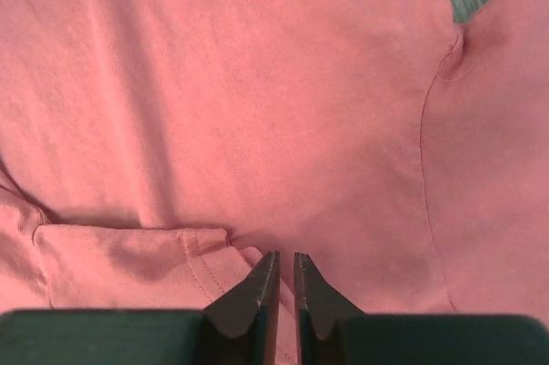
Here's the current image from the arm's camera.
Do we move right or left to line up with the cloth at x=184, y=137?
For the cloth at x=184, y=137, it's left.
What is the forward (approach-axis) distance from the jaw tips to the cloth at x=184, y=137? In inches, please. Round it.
Something like 2 in.
